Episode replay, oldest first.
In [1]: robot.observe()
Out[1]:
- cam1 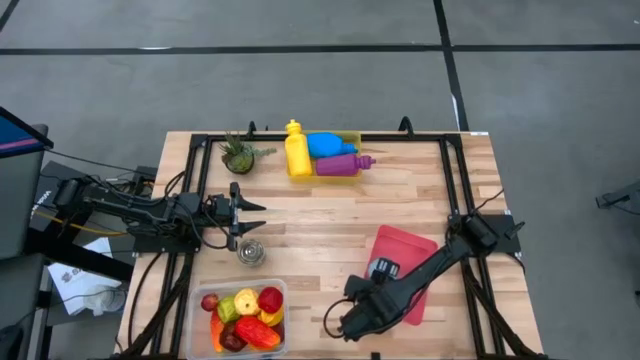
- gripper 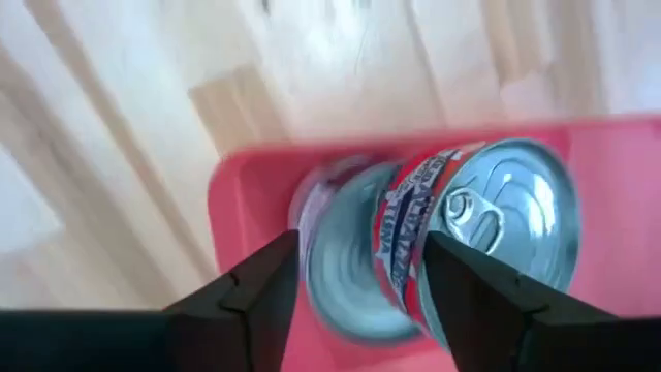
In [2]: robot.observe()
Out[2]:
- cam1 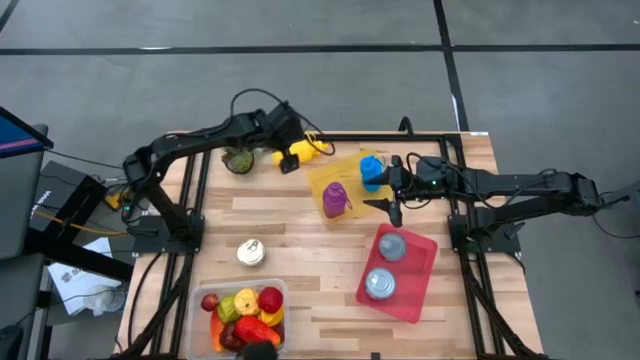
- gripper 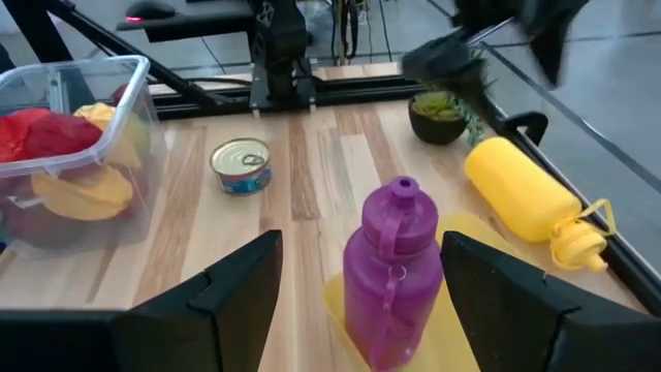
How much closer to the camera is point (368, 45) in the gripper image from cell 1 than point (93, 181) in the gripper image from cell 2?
15.5 cm

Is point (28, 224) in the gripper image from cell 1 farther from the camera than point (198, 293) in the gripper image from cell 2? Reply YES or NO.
YES

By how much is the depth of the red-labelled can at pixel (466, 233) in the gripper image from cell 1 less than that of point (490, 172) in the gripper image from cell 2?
31.3 cm

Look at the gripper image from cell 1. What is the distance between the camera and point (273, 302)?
7.5 cm

